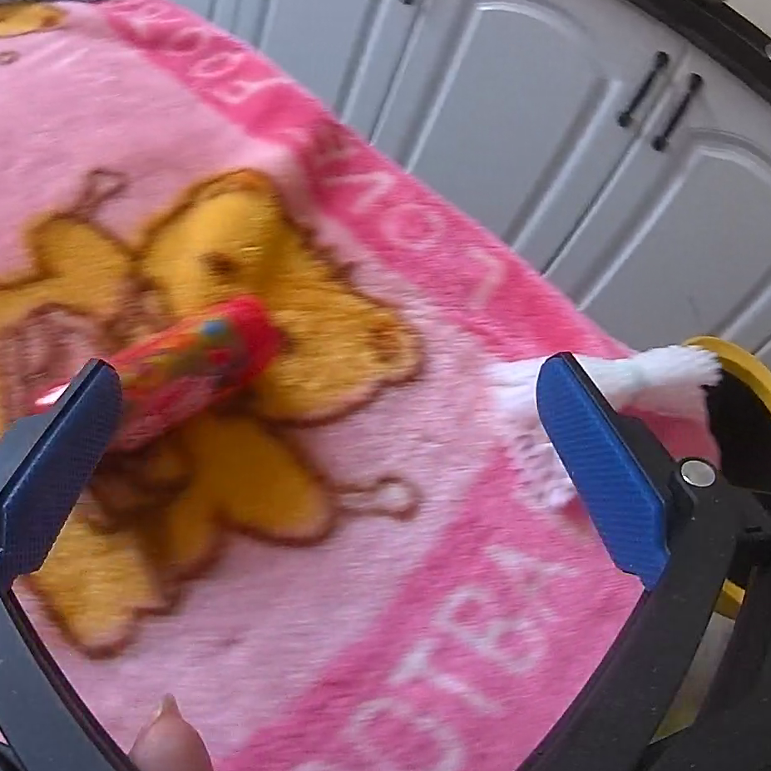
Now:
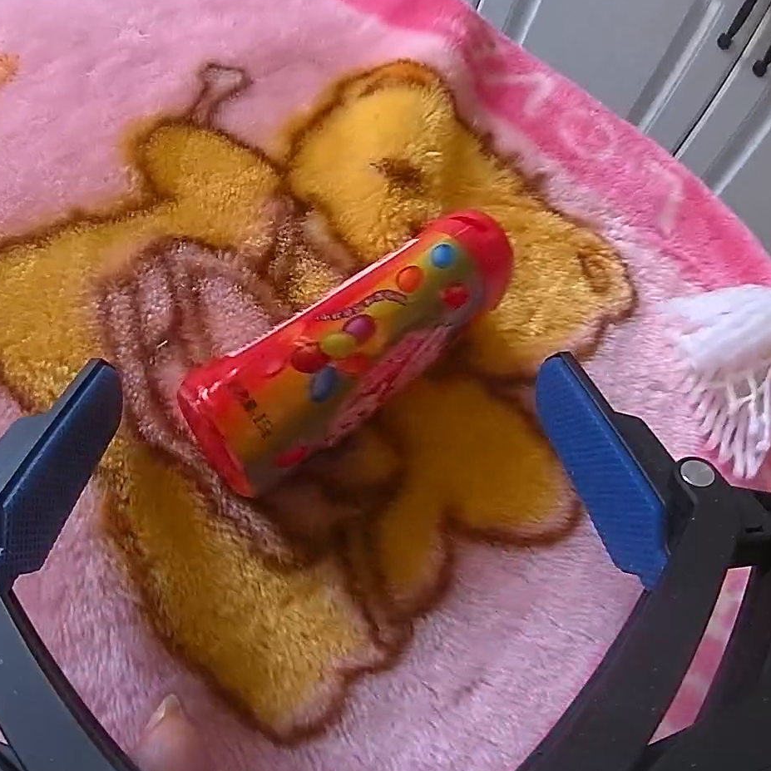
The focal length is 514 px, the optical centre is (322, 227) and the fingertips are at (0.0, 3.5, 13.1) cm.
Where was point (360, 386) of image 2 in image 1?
[141, 410]
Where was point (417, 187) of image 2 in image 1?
[232, 275]
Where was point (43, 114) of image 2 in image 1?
out of view
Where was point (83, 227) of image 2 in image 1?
out of view
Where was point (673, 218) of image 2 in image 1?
[485, 298]
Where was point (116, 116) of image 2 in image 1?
[24, 209]
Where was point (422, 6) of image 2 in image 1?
[281, 116]
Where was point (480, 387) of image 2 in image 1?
[255, 425]
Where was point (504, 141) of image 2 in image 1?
[325, 236]
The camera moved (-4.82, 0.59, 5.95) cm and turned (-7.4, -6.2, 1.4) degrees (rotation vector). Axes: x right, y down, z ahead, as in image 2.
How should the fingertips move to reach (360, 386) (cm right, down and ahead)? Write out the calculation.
In image 1: (141, 410)
Lens distortion: too large to triangulate
Depth by eye ≈ 10.4 cm
Right of the camera ≈ 0.8 cm
Down from the camera ≈ 3.4 cm
Offset = (right, down, depth) - fingertips = (0.8, 3.4, 10.4) - (0.0, 3.5, 13.1) = (0.8, -0.1, -2.7) cm
Between the fingers? maybe
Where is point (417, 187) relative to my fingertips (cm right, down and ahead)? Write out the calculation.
In image 1: (232, 275)
Lens distortion: small
Corrected for the turn = (232, 275) rotated by (7.4, 6.2, -1.4) degrees = (289, 210)
Parallax in x = 289 - 417 = -128 px
Pixels from centre = 289 - 322 = -33 px
Depth = (focal length * move right - pixels from centre * move ahead) / parallax = (514 * (-4.82) - (-33) * 5.95) / (-128) = (-2477.48 - (-196.35)) / (-128) = -2281.13 / (-128) = 17.8 cm
Right of the camera = (x - centre x) * depth / focal length = (417 - 322) * 17.8 / 514 = 3.3 cm
Down from the camera = (y - centre y) * depth / focal length = (187 - 227) * 17.8 / 514 = -1.4 cm
Offset = (right, down, depth) - fingertips = (3.3, -1.4, 17.8) - (0.0, 3.5, 13.1) = (3.3, -4.9, 4.7) cm
Between the fingers? no
